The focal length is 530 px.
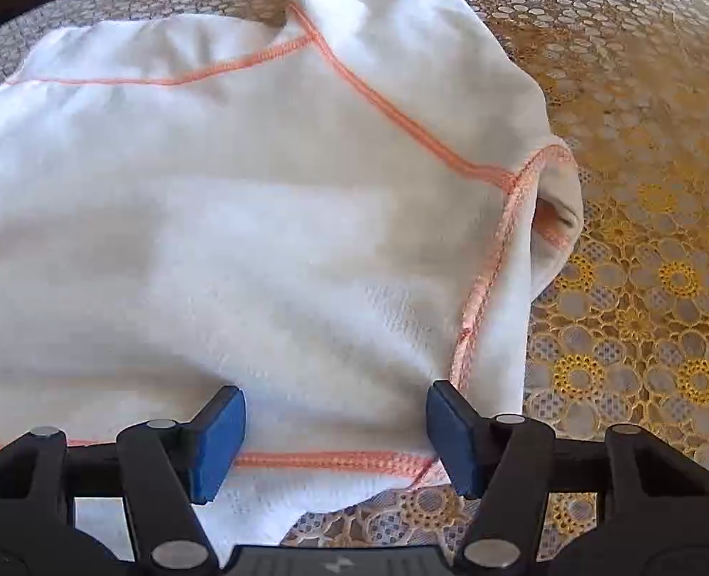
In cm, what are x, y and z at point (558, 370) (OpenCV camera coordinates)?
(7.0, 2.8, 17.2)

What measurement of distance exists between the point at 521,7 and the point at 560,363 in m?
0.284

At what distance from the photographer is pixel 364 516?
140 mm

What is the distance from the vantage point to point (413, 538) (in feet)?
0.463

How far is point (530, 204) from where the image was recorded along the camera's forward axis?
0.187 m

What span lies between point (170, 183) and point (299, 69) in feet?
0.328

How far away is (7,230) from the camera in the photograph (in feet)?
0.775

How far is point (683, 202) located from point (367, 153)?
0.150 m

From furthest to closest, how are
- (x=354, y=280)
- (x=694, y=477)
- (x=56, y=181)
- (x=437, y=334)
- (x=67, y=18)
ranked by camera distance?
(x=67, y=18), (x=56, y=181), (x=354, y=280), (x=437, y=334), (x=694, y=477)

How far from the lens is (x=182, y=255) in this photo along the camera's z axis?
0.199 metres

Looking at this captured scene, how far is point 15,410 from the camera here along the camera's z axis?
0.555ft

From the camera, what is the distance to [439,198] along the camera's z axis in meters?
0.214

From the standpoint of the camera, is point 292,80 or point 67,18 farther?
point 67,18

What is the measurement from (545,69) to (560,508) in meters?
0.246

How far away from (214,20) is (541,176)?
0.268 metres

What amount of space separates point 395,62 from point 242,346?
0.185 metres

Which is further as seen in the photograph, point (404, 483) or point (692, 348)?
point (692, 348)

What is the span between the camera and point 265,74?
28.1 cm

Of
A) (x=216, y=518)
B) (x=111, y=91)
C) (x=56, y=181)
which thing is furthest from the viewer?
(x=111, y=91)

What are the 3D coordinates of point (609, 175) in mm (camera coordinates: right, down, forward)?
(120, -52, 225)

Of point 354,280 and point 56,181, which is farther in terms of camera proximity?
point 56,181

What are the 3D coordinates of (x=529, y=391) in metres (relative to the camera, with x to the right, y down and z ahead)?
(0.058, 0.034, 0.168)

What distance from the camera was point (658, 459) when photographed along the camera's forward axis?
77 millimetres
